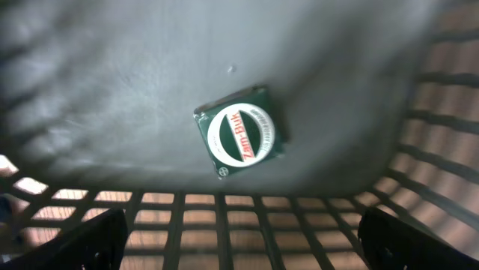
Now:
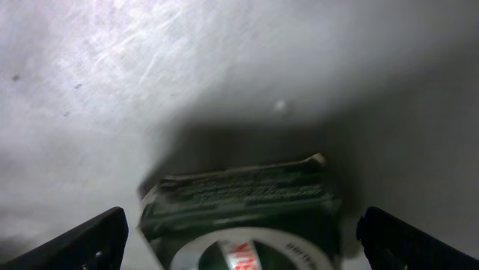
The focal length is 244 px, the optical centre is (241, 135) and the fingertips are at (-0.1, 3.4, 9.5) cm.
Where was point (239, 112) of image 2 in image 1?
[216, 75]
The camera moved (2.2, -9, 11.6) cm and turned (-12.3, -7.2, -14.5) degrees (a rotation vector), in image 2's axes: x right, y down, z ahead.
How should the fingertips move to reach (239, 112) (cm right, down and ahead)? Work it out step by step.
Same point in image 1: (216, 75)
Lens distortion: small
Without the rotation = (216, 75) rotated by (12.3, 7.2, 14.5) degrees = (270, 15)
Parallax in y = 15 − 112 = -97 px
Pixels from centre = 15 − 135 = -120 px
Depth = (focal length × move down − pixels from centre × move ahead) / parallax = (244 × (-9) − (-120) × 11.6) / (-97) = (-2196 − (-1392)) / (-97) = -804 / (-97) = 8.3 cm
Right of the camera = (x − centre x) × depth / focal length = (239 − 241) × 8.3 / 244 = -0.1 cm
Down from the camera = (y − centre y) × depth / focal length = (112 − 135) × 8.3 / 244 = -0.8 cm
From the fingertips = (right, down, depth) − fingertips = (-0.1, -0.8, 8.3) − (-0.1, 3.4, 9.5) = (0.0, -4.2, -1.2) cm
Would the fingertips close on that exact spot? no
